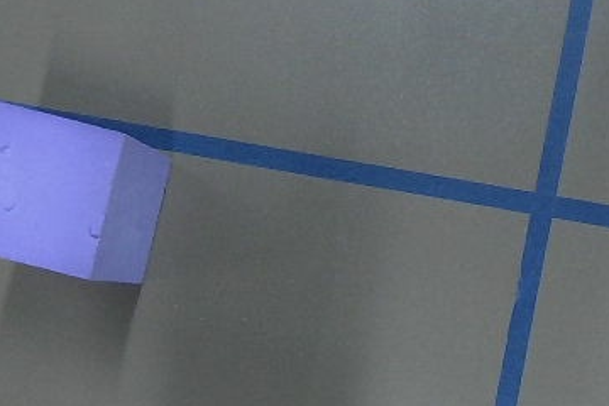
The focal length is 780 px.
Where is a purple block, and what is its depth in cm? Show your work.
Position in the image: (61, 195)
Edges: (42, 266), (79, 121)
Apparent span = sqrt((79 - 42)^2 + (266 - 121)^2) = 150 px
Real span ≈ 5.9 cm
Distance from the camera = focal length * real span / apparent span = 780 * 5.9 / 150 = 30.7 cm
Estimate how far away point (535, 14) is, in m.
0.36
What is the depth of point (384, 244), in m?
0.36
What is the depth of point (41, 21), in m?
0.37
